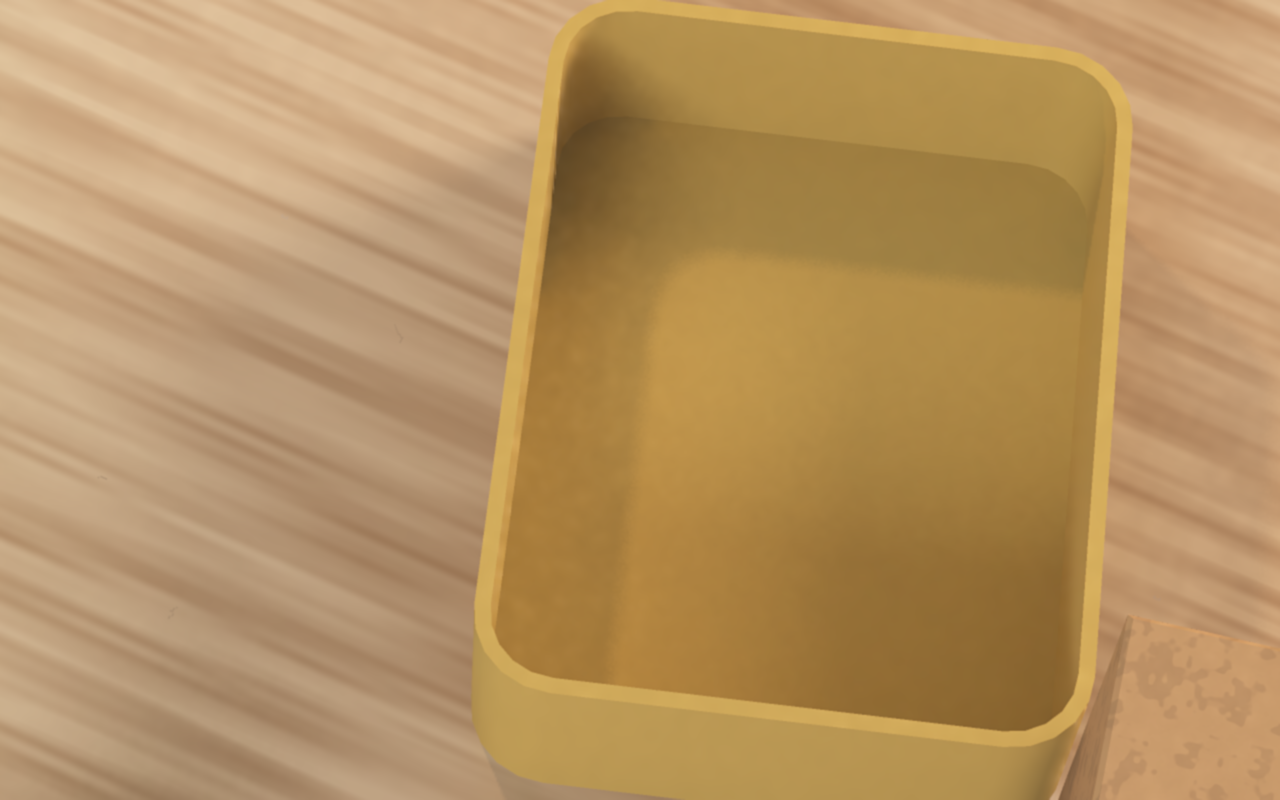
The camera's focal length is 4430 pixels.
Estimate the distance that separates the surface at (989, 732) and the tray located at (804, 412). Give it in mm. Use a full sentence.

The 3D distance between the surface at (989, 732) and the tray located at (804, 412) comes to 77 mm.

what depth is the tray located at (804, 412) at
Give it in mm. Use a full sentence.

The tray located at (804, 412) is at a depth of 691 mm.

How far away does the surface at (985, 780) sit from the point where this was shot in mm? Use a full sentence.

The distance between the lens and the surface at (985, 780) is 645 mm.

How far back from the lens is the surface at (576, 738) in mm? Use a full sentence.

Along the camera's viewing axis, the surface at (576, 738) is 648 mm out.

Quick check: how far is the surface at (576, 738) from the surface at (985, 780) in mm? Use a full sentence.

The segment joining the surface at (576, 738) and the surface at (985, 780) has a length of 60 mm.

